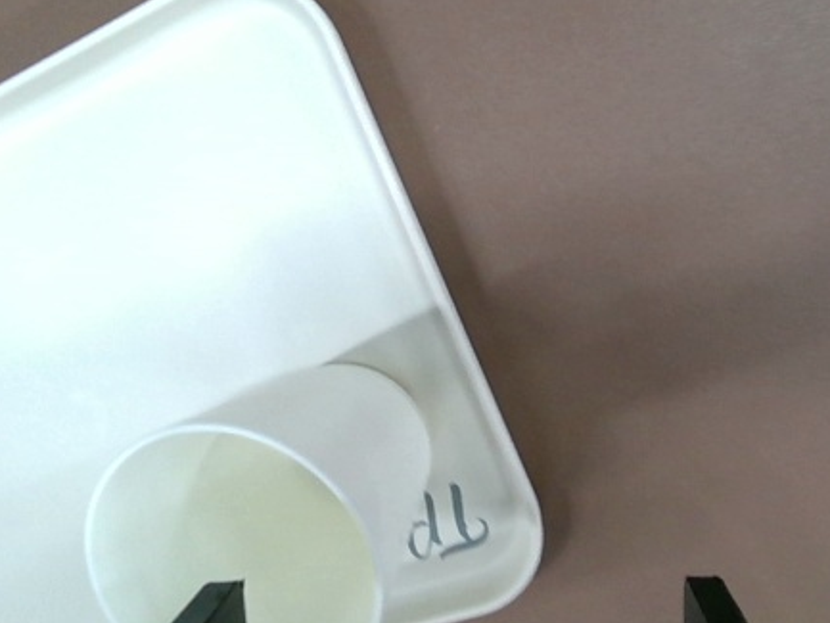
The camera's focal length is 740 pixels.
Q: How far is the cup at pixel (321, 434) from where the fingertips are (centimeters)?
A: Approx. 5.3 cm
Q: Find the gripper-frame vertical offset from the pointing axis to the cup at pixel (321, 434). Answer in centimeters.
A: Up 2.9 cm
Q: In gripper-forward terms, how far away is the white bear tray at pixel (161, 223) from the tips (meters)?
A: Approx. 0.092 m
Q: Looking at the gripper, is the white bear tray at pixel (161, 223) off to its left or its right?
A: Left
